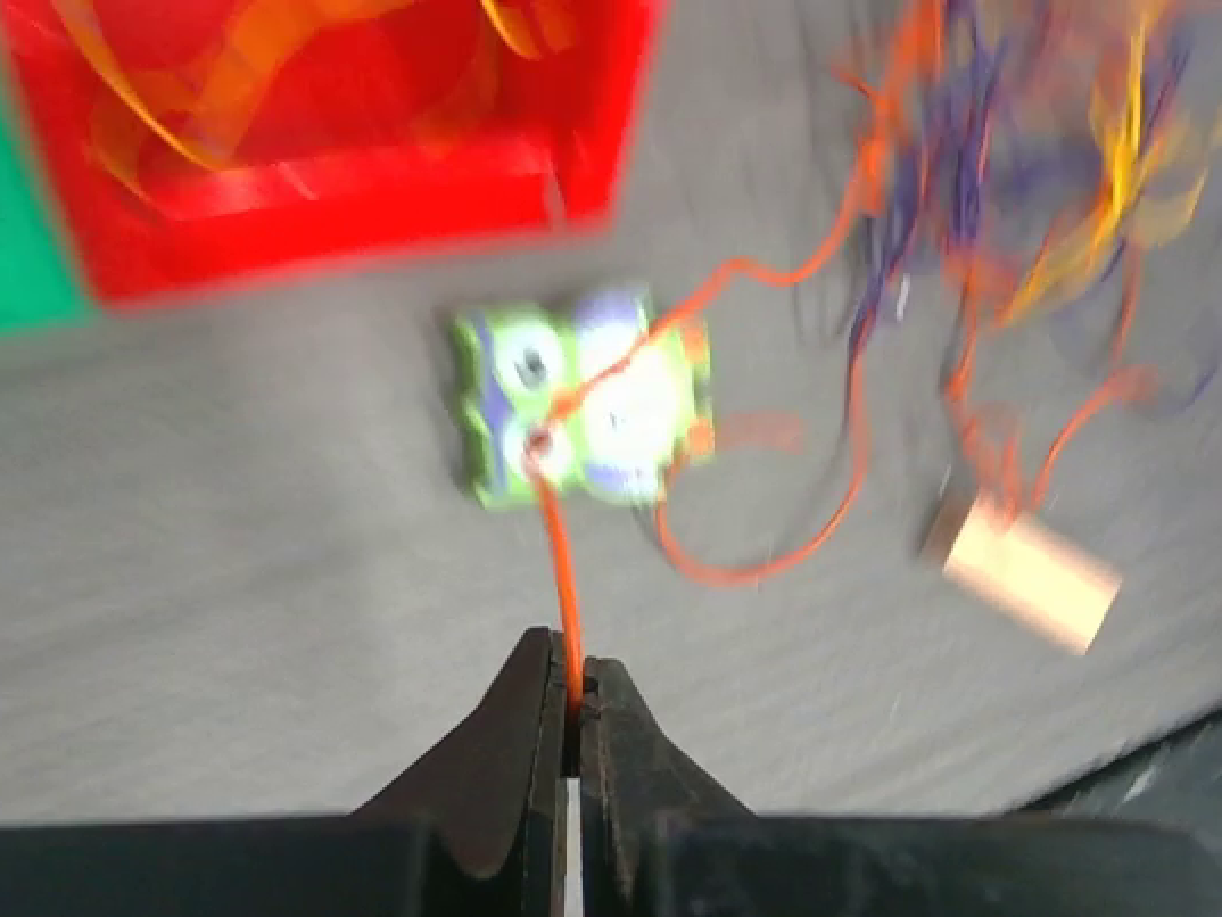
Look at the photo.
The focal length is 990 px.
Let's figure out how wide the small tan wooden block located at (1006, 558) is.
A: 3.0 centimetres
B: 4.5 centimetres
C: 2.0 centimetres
A
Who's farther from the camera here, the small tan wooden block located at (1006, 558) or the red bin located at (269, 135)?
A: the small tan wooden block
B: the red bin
A
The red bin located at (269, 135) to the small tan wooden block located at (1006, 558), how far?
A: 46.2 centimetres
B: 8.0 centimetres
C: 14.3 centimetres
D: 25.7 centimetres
D
